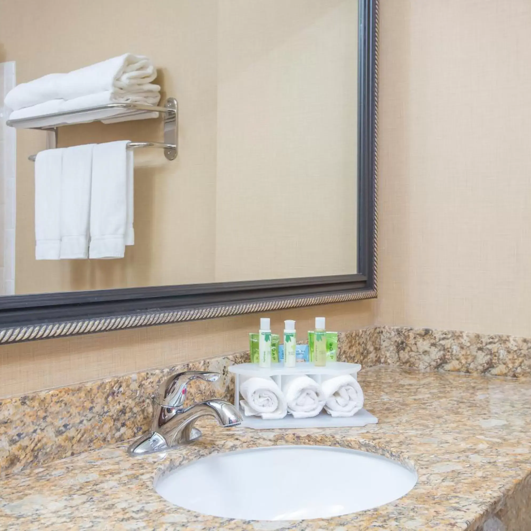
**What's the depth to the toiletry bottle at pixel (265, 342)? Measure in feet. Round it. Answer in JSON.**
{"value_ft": 6}

